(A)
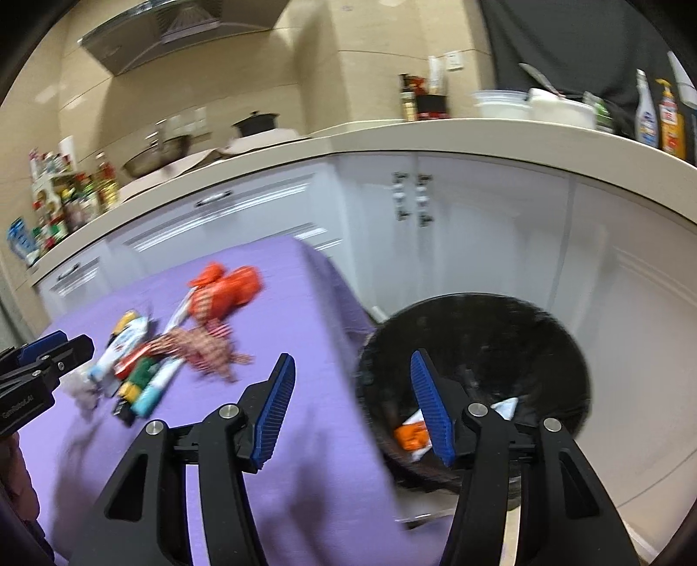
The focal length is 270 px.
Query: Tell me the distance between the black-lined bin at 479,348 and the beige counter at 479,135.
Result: approx. 330 millimeters
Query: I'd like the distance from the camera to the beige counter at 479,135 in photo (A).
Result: approx. 326 millimeters
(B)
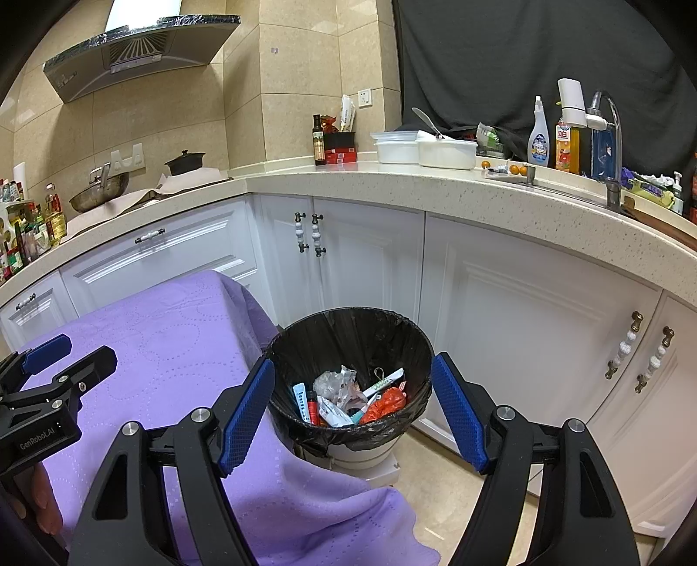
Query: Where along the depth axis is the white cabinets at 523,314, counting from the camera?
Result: approx. 371 millimeters
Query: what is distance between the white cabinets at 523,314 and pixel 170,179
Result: approx. 1226 millimeters
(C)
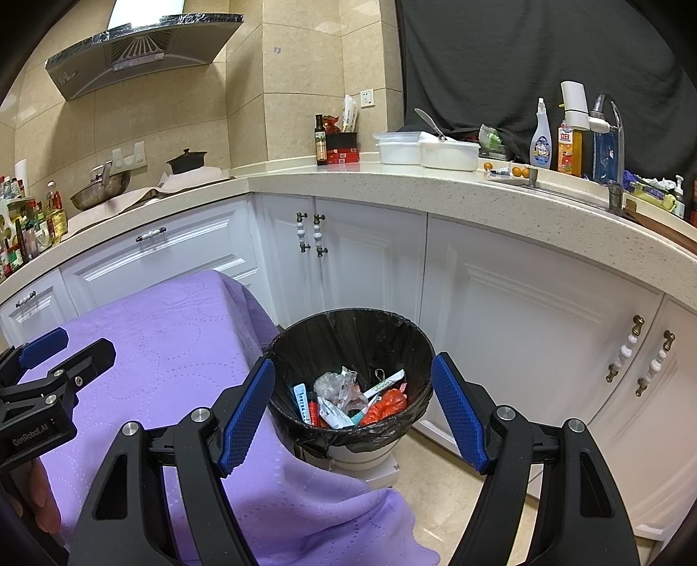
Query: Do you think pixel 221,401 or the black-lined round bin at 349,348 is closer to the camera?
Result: pixel 221,401
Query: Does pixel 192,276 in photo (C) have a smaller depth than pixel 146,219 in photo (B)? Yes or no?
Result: yes
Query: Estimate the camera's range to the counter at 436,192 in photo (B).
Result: approx. 386 millimeters
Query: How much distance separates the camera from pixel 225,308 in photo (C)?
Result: approx. 409 millimeters
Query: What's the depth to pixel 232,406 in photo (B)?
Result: approx. 78 millimeters
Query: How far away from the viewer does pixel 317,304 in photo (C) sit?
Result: approx. 863 millimeters
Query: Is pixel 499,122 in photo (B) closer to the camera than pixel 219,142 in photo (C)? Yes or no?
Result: yes
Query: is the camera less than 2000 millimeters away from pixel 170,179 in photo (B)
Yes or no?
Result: yes
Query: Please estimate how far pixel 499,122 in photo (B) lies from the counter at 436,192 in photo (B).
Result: approx. 672 millimeters
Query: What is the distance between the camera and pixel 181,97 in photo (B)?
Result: approx. 917 millimeters
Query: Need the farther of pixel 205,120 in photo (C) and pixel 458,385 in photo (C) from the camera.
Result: pixel 205,120 in photo (C)
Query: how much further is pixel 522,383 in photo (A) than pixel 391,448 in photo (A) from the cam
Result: approx. 129 millimeters
